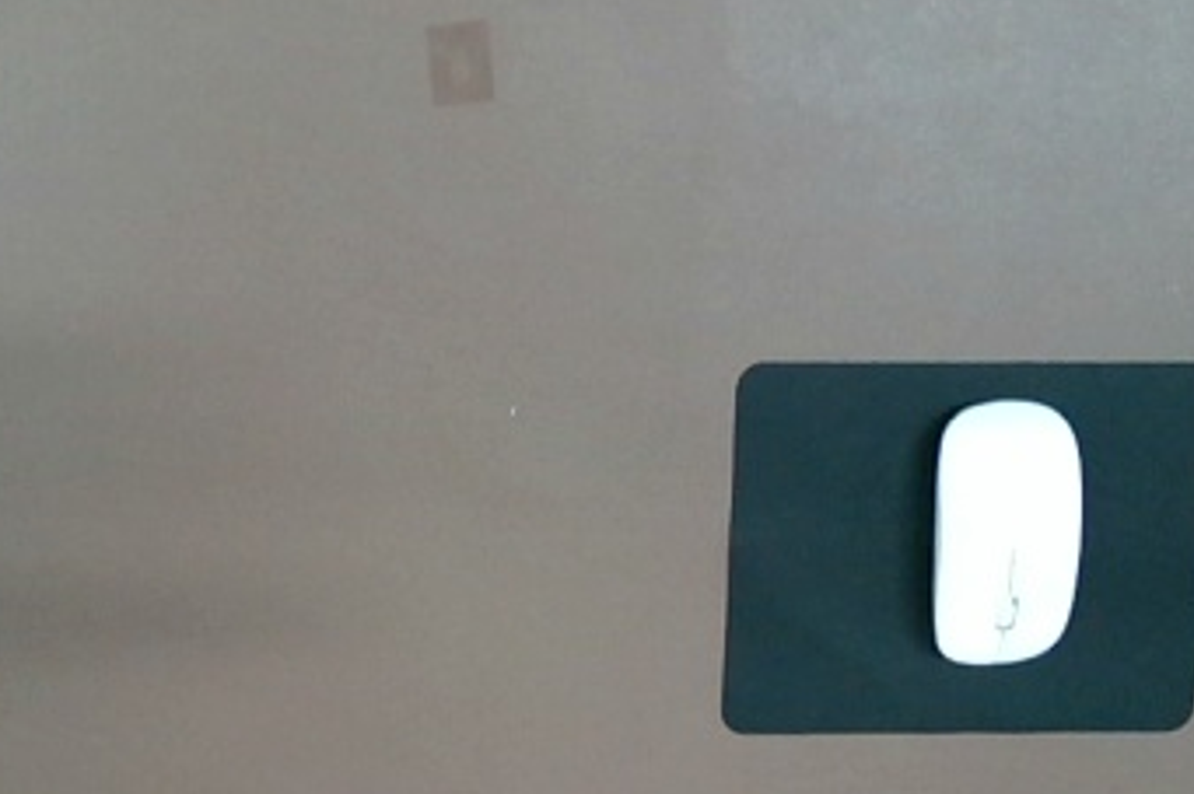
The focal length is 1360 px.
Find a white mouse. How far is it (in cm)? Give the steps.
Position in the image: (1006, 473)
Opposite edges: (1008, 400), (1008, 662)
Size in the image = 662 - 400 = 262 px
Real size ≈ 10.9 cm
Depth = focal length * real size / size in the image = 1360 * 10.9 / 262 = 56.6 cm
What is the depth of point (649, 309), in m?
0.541
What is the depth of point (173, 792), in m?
0.595
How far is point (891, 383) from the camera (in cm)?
54.9
